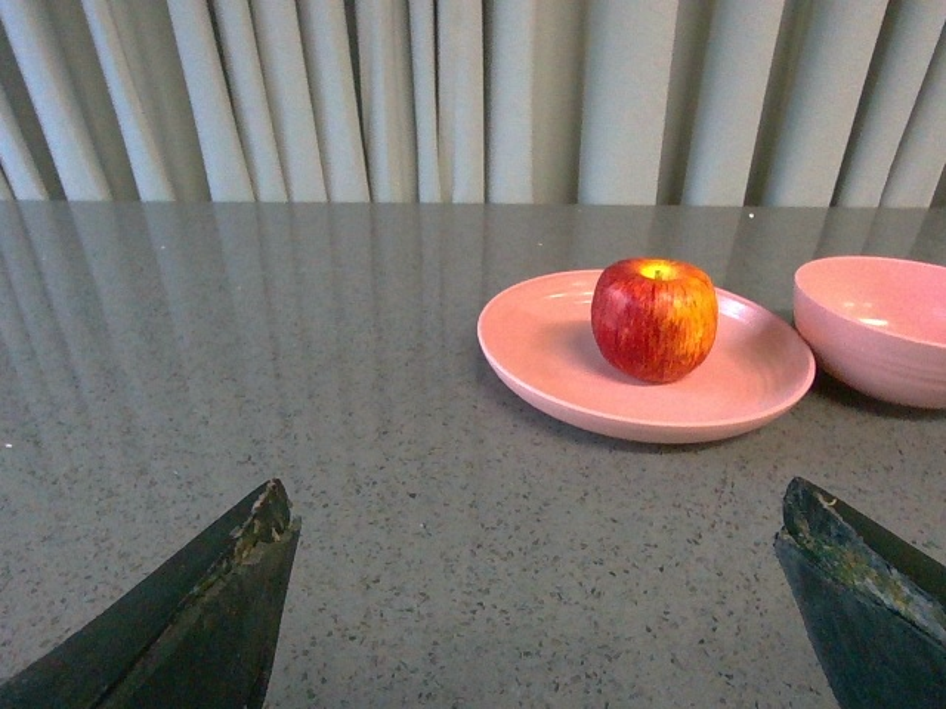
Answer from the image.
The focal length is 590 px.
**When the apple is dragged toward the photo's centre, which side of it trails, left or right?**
right

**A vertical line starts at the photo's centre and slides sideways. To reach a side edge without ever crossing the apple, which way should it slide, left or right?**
left

